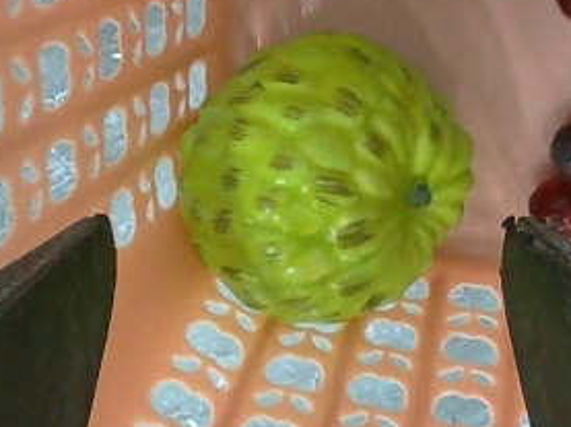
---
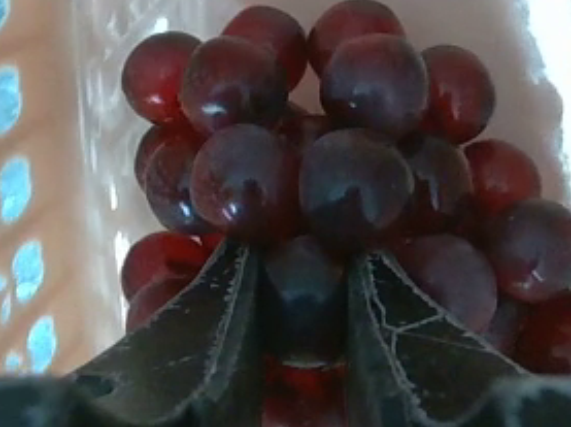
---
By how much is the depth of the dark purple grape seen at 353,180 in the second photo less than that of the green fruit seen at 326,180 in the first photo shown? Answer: 2.7 in
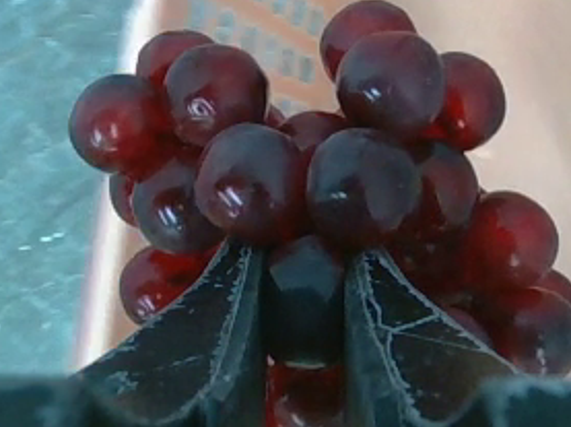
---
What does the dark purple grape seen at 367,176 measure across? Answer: approximately 0.7 in
